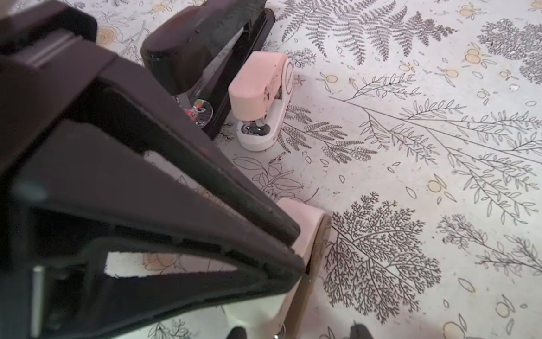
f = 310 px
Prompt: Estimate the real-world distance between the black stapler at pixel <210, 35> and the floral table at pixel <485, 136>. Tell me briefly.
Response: Estimated: 7.2 inches.

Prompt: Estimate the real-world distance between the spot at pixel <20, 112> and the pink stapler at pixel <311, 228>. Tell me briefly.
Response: Estimated: 4.2 inches.

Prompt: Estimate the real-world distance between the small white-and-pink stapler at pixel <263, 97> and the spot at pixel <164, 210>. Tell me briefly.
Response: Estimated: 4.7 inches.

